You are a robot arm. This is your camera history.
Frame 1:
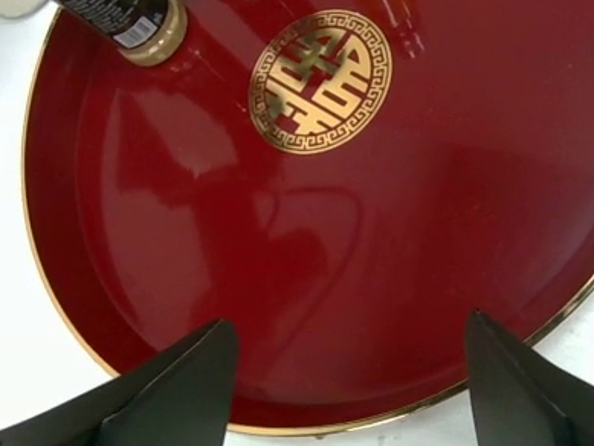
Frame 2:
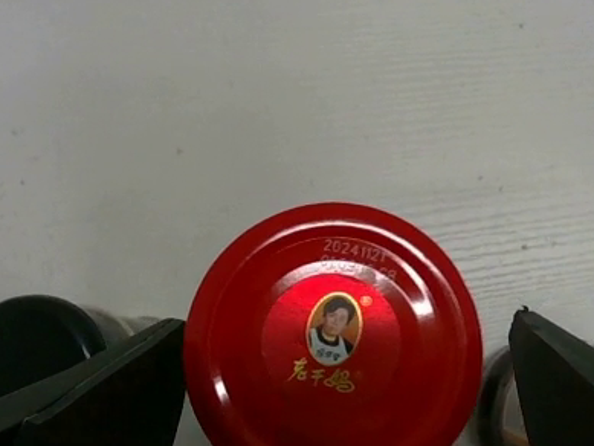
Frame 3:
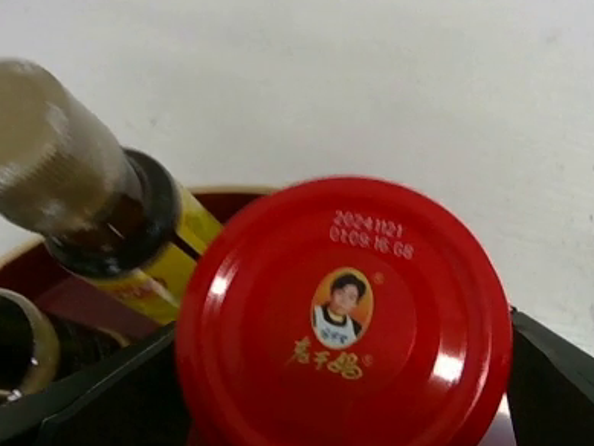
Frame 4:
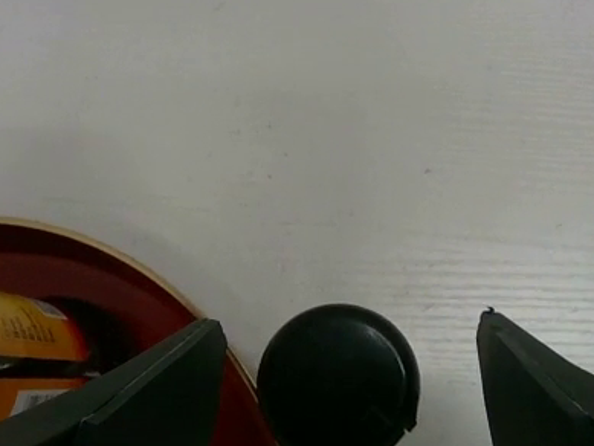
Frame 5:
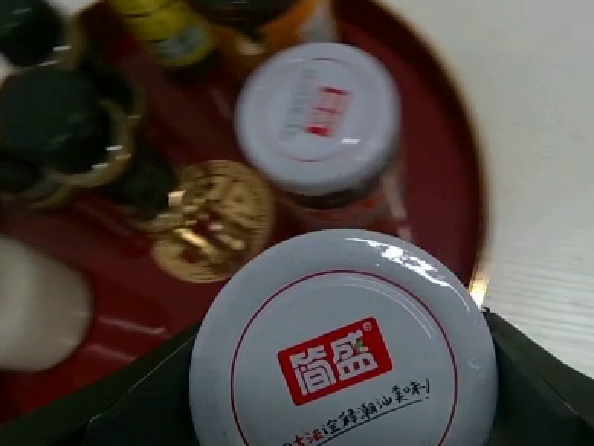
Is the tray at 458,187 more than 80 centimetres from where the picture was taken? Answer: no
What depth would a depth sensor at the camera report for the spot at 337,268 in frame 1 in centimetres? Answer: approx. 24.3 centimetres
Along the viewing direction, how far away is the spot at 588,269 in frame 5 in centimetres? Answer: approx. 28.4 centimetres
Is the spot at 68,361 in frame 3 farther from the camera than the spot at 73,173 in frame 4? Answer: no
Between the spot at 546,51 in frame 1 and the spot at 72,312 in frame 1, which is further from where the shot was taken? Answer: the spot at 72,312 in frame 1
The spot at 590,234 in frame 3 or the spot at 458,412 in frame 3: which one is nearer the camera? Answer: the spot at 458,412 in frame 3
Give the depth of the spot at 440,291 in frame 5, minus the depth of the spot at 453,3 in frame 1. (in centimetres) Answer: -13.4 centimetres
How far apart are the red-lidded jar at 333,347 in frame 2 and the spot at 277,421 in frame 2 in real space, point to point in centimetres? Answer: approx. 1.9 centimetres
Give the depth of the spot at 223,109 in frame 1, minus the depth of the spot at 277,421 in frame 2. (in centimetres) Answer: 17.1 centimetres
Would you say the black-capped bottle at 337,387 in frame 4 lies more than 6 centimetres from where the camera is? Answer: yes
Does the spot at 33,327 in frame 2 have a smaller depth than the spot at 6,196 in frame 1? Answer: yes
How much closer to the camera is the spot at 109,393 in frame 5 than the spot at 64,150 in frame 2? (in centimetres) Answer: 18.9 centimetres
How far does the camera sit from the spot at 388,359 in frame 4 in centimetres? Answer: approx. 14.5 centimetres
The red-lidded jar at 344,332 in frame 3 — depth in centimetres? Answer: approx. 11.3 centimetres
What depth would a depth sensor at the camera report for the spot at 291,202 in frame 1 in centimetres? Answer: approx. 26.2 centimetres
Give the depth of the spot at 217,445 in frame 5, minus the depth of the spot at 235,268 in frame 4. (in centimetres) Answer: -15.5 centimetres
